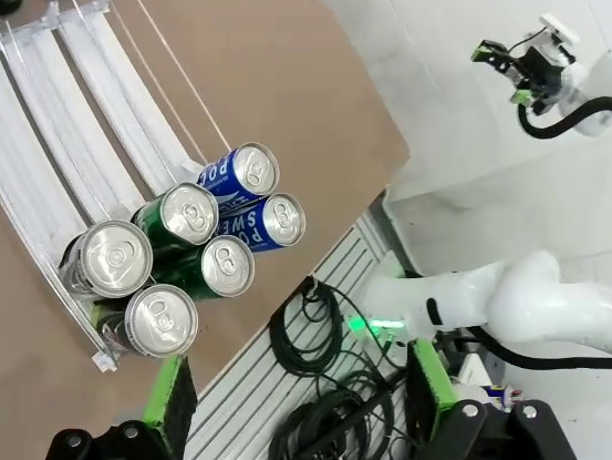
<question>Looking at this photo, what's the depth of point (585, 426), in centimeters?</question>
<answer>201.5</answer>
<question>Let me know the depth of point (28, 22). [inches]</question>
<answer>13.6</answer>
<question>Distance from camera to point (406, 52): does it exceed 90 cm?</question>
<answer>yes</answer>
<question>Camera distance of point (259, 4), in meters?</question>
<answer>0.618</answer>
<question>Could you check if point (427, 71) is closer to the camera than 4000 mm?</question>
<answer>yes</answer>
